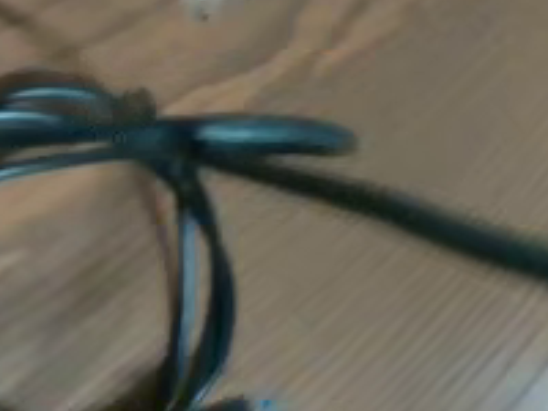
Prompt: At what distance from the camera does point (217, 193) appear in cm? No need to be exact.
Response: 31 centimeters

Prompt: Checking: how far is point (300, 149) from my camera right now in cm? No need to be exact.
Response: 34 centimeters

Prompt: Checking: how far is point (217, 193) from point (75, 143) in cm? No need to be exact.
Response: 6 centimeters

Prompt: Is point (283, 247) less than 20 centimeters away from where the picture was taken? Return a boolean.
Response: false

